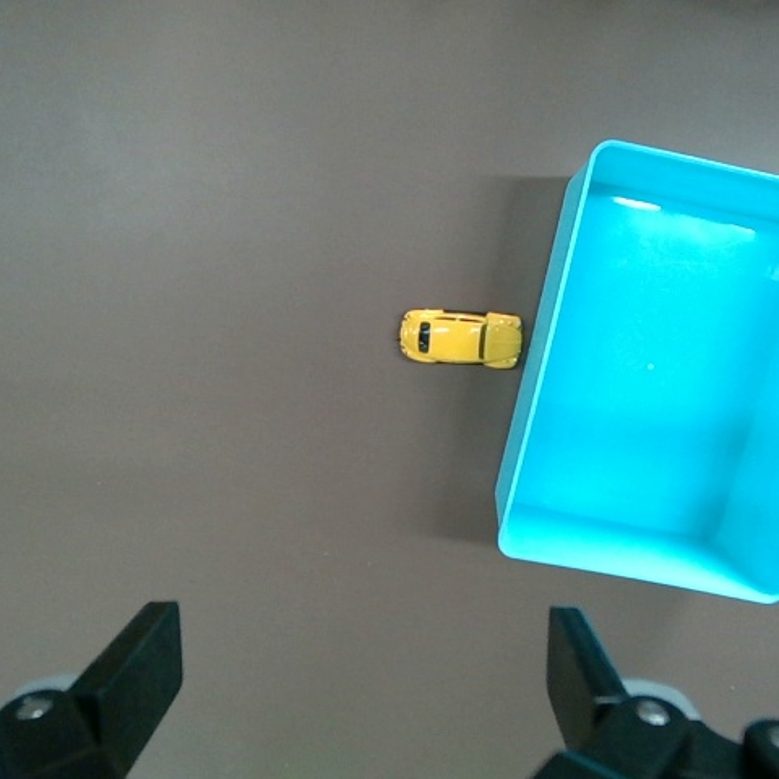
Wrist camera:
Question: I'd like to know the width of the yellow beetle car at 434,333.
Answer: 4.4 cm

Question: Estimate the camera's range to the yellow beetle car at 434,333.
Answer: 53.4 cm

Question: What's the camera's distance to the turquoise bin at 716,292?
Answer: 55.9 cm

